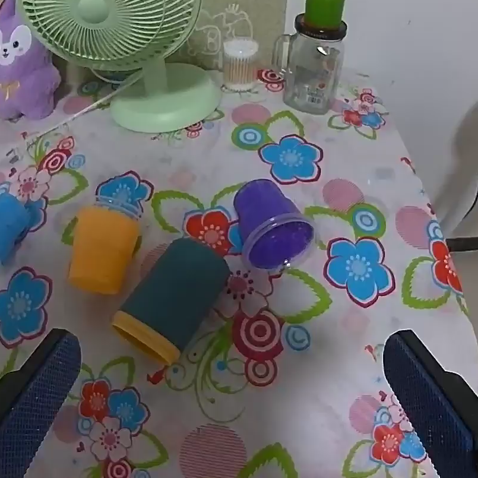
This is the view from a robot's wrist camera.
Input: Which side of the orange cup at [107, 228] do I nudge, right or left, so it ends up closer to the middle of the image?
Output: left
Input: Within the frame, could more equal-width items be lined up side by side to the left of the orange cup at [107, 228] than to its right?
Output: no
